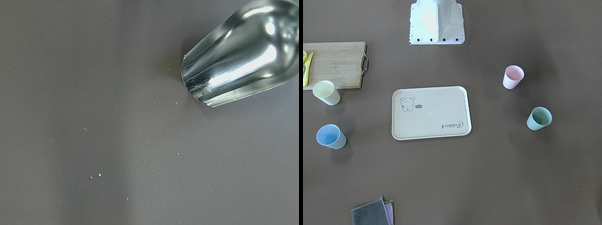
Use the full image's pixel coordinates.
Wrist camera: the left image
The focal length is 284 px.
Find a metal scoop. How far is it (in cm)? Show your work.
Position in the image: (248, 53)
Endpoints: (243, 6), (291, 78)
Span in the image = sqrt((291 - 243)^2 + (78 - 6)^2) = 87 px
Real span ≈ 9.6 cm
Depth = focal length * real span / span in the image = 284 * 9.6 / 87 = 31.3 cm
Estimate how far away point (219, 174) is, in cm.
35.3
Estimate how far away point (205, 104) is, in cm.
35.1
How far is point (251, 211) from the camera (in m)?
0.353
